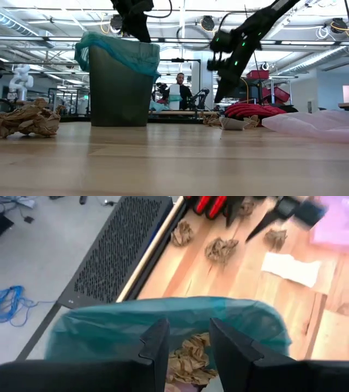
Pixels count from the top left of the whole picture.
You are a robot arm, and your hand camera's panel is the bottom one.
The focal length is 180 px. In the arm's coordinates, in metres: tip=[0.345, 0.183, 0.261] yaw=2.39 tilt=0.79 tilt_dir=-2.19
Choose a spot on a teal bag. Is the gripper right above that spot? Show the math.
Teal bag: at (109, 326)
Going straight down, the gripper lands at: (200, 360)
Gap right in the picture ≈ -0.081 m
Gap up in the picture ≈ 0.015 m
Picture right, in the arm's axes = (cos(yaw), sin(yaw)) = (cos(2.39), sin(2.39)) = (-0.731, 0.683)
Picture up, in the arm's axes = (-sin(yaw), cos(yaw)) = (-0.683, -0.731)
Move = gap right × picture right + gap up × picture up = -0.081 × (-0.731, 0.683) + 0.015 × (-0.683, -0.731) = (0.049, -0.066) m
Goal = tip + move = (0.345, 0.183) + (0.049, -0.066) = (0.394, 0.117) m
Length of the move = √(0.049² + (-0.066)²) = 0.082 m
Lined up (within 0.02 m)? 0.082 ≥ 0.02, so no
